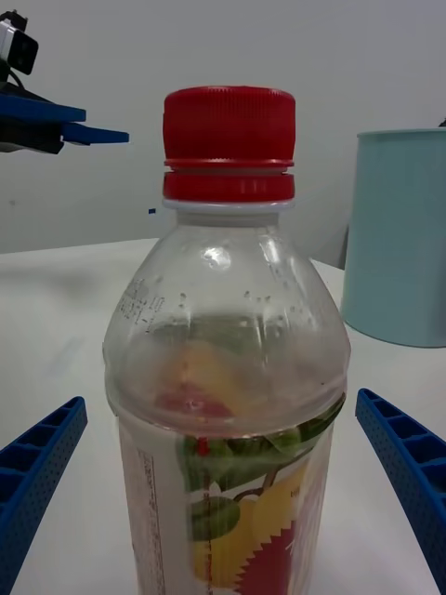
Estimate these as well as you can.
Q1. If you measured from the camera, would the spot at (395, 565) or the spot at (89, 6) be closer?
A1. spot at (395, 565)

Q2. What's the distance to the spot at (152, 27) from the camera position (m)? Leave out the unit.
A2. 1.213

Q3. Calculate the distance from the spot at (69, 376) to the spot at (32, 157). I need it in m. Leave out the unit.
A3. 1.122

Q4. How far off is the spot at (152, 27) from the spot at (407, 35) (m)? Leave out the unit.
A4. 1.237

